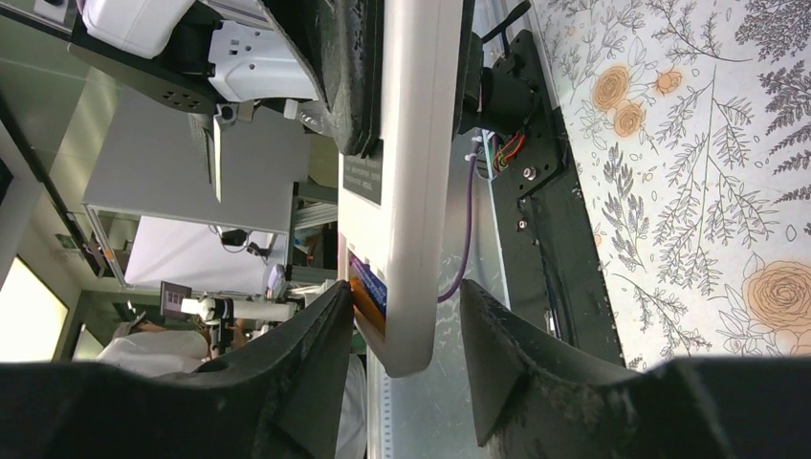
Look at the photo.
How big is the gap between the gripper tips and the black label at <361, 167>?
About 0.05 metres.
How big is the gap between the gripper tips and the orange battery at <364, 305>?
About 0.02 metres.
